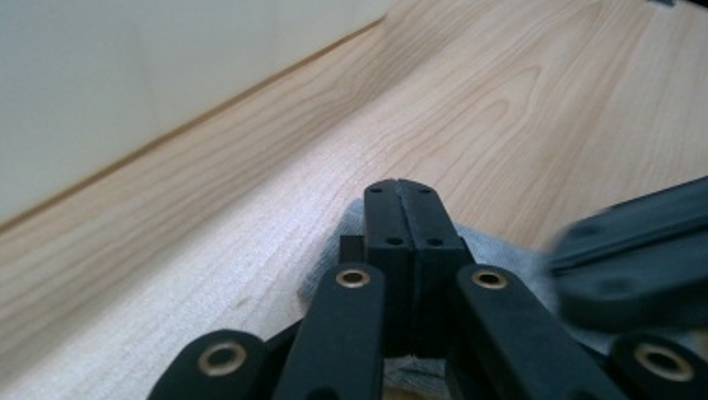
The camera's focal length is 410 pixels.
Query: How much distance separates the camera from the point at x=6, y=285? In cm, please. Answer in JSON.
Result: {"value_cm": 11.1}
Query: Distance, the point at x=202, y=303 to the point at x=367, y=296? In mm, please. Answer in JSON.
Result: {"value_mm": 68}
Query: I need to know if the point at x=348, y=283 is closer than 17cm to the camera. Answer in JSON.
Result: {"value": true}
